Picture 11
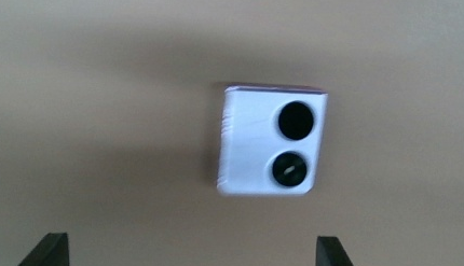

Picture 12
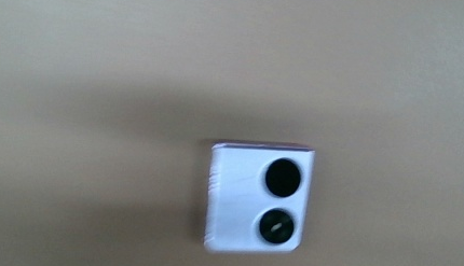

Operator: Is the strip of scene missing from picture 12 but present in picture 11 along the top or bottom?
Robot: Bottom
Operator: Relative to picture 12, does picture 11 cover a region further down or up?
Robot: Down
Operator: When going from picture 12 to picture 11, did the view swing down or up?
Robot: Down
